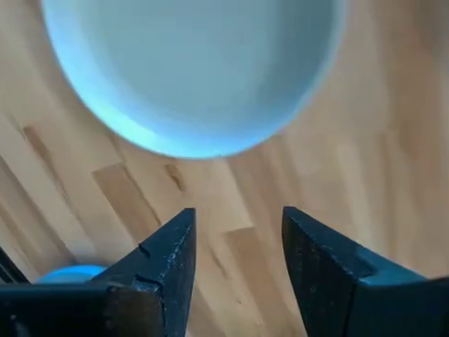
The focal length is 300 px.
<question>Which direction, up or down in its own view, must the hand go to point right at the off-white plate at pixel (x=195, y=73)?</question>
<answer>Go up to aim at the off-white plate.</answer>
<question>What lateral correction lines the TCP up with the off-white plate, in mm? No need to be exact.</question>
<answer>24 mm to the left, roughly.</answer>
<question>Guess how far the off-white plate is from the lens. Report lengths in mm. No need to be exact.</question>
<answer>Depth: 234 mm.</answer>
